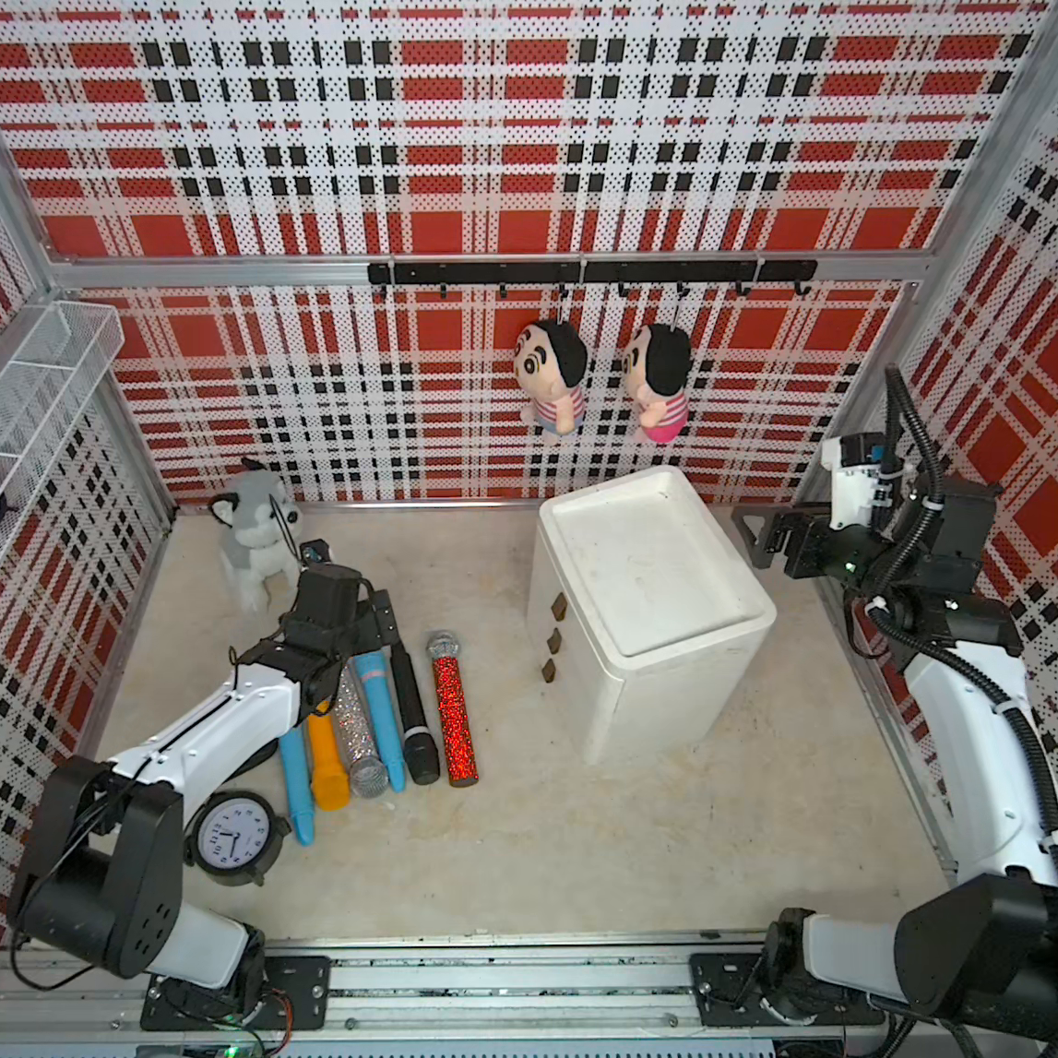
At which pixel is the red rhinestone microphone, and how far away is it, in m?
(456, 731), 0.927 m
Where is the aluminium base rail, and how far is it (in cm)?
(659, 1016), 74.1 cm
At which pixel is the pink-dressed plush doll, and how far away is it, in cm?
(657, 357), 95.5 cm
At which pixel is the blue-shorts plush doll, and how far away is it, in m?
(551, 359), 0.930 m
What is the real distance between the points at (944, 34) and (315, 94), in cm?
69.5
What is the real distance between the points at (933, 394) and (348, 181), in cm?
84.8
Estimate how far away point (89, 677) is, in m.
1.04
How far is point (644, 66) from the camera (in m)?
0.76
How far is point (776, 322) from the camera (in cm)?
100.6
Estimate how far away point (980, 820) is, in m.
0.44
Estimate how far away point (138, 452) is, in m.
1.14
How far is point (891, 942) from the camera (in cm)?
51.8
